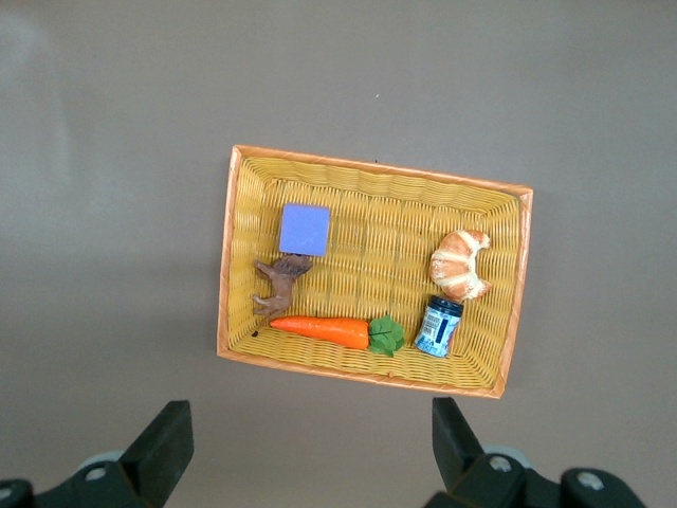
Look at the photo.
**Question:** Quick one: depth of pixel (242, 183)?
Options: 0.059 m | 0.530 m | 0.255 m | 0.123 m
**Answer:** 0.530 m

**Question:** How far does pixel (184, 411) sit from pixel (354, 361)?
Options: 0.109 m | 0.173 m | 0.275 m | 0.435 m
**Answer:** 0.435 m

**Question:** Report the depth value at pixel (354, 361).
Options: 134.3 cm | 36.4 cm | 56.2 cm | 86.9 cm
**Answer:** 56.2 cm

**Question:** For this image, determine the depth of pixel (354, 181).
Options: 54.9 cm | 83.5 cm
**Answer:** 54.9 cm

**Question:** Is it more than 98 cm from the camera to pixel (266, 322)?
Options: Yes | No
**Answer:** No

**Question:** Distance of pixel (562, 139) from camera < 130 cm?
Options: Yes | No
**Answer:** Yes

